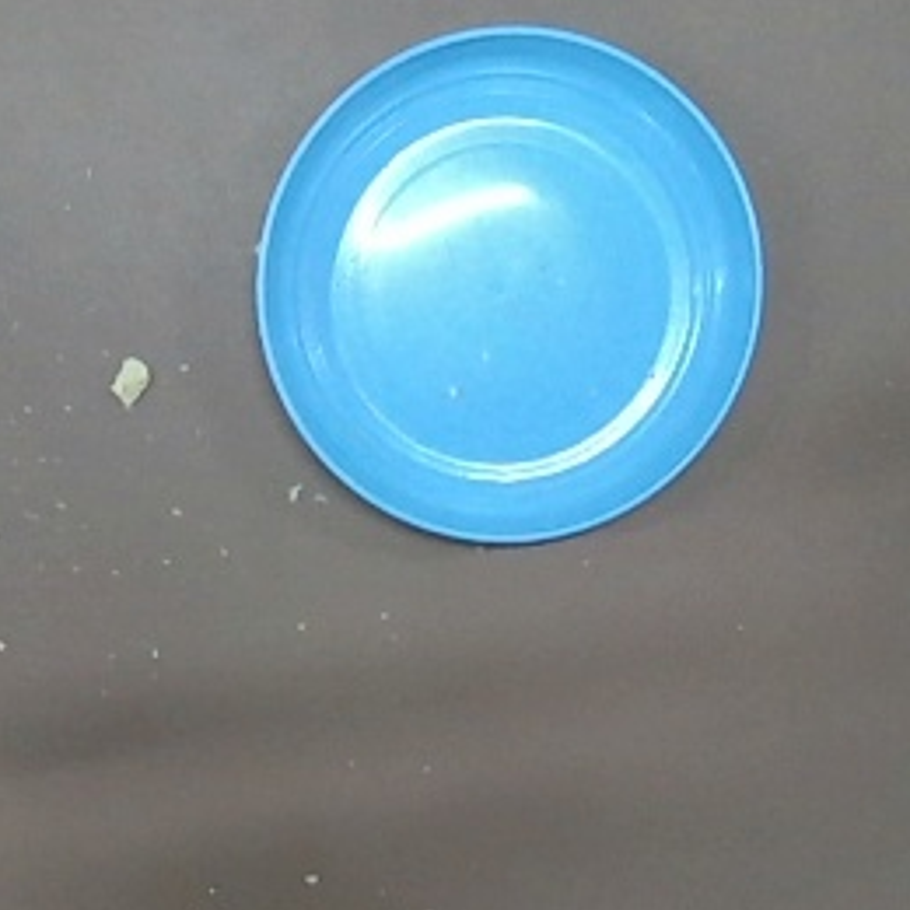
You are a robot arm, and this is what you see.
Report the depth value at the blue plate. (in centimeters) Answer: 54.1 centimeters
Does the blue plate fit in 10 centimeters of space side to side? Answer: no
